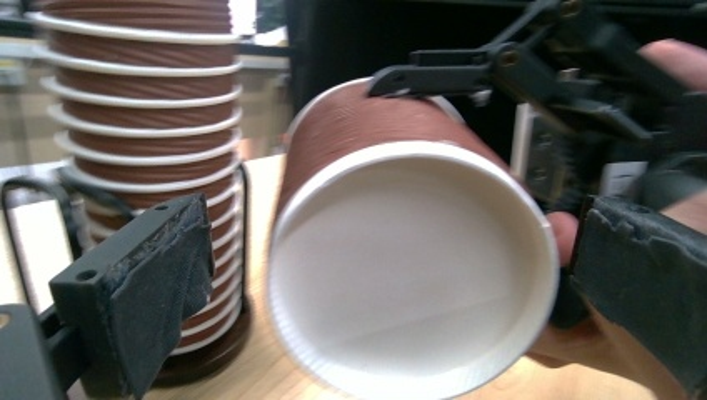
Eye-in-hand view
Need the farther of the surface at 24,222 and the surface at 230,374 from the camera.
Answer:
The surface at 24,222.
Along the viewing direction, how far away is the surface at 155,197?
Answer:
18.0 centimetres.
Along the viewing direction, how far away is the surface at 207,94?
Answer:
17.6 centimetres.
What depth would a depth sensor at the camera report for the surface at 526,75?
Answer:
13.3 centimetres.
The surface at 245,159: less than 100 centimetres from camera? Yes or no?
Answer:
No.
